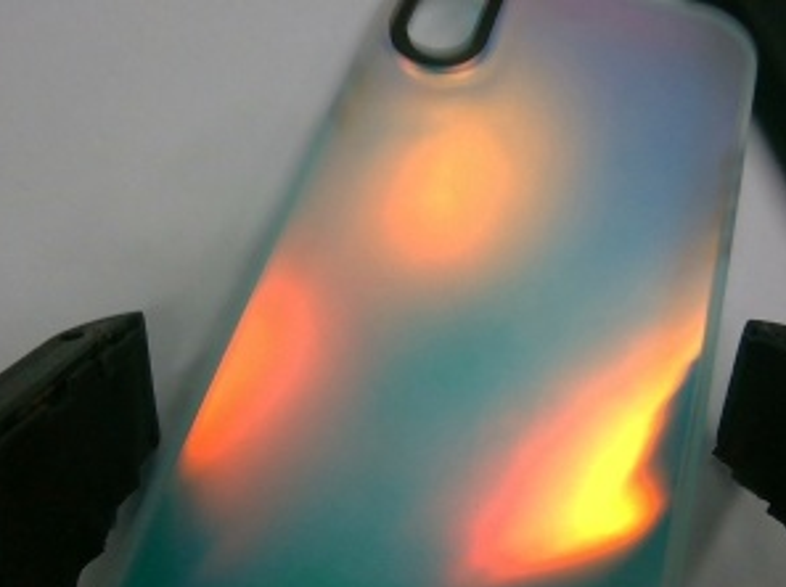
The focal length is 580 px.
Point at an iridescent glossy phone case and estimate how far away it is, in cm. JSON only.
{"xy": [424, 482], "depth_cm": 8.4}
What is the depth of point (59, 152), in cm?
11.2
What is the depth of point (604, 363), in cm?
9.9
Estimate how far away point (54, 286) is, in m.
0.102
